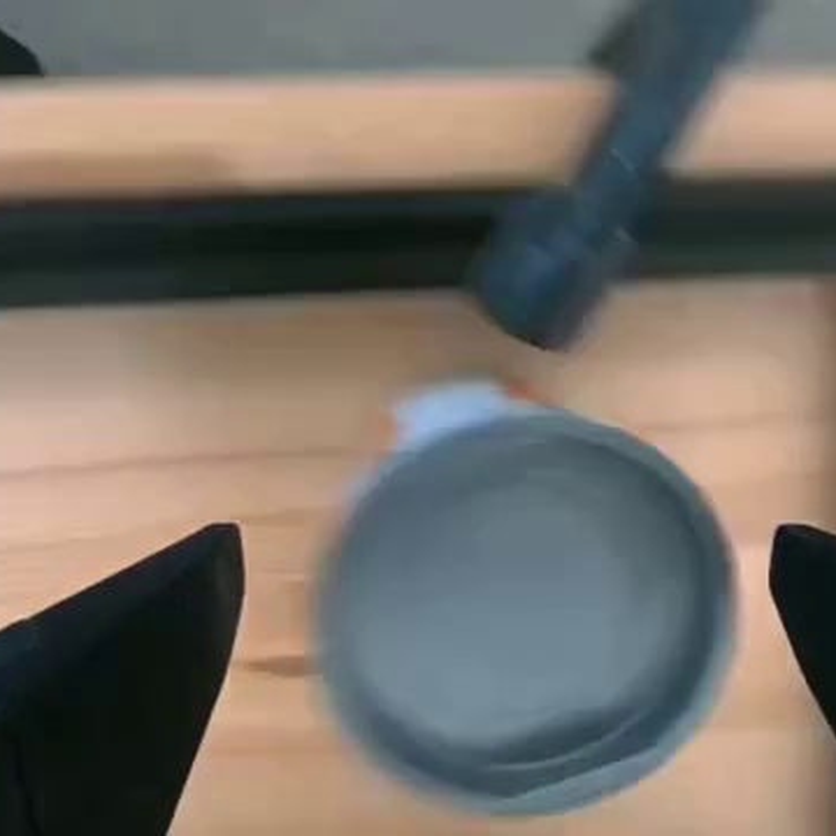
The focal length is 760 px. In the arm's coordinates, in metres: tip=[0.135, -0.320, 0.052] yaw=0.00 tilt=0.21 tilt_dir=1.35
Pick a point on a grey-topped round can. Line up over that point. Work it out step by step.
Grey-topped round can: at (521, 609)
Spot straight below the gripper: (505, 518)
Offset right in the picture ≈ 0.003 m
Offset up in the picture ≈ -0.016 m
Picture right, in the arm's axes = (cos(yaw), sin(yaw)) = (cos(0.00), sin(0.00)) = (1.000, 0.000)
Picture up, in the arm's axes = (-sin(yaw), cos(yaw)) = (0.000, 1.000)
Move = offset right · picture right + offset up · picture up = 0.003 · (1.000, 0.000) + (-0.016) · (0.000, 1.000) = (0.003, -0.016) m
New position = tip + move = (0.135, -0.320) + (0.003, -0.016) = (0.138, -0.336) m
Length of the move = √(0.003² + (-0.016)²) = 0.016 m
Lined up already (within 0.02 m)? 0.016 < 0.02, so yes
